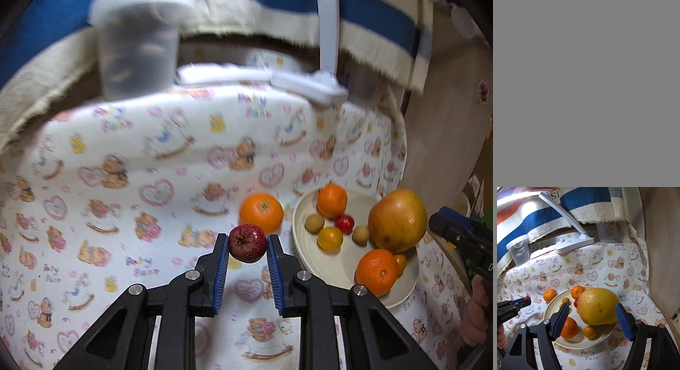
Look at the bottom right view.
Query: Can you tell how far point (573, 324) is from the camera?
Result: 6.1 inches
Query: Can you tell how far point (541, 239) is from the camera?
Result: 12.7 inches
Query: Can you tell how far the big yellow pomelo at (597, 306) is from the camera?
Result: 5.4 inches
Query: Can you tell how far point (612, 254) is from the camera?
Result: 10.0 inches
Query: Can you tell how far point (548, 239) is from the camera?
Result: 12.8 inches
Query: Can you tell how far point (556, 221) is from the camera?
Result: 10.8 inches
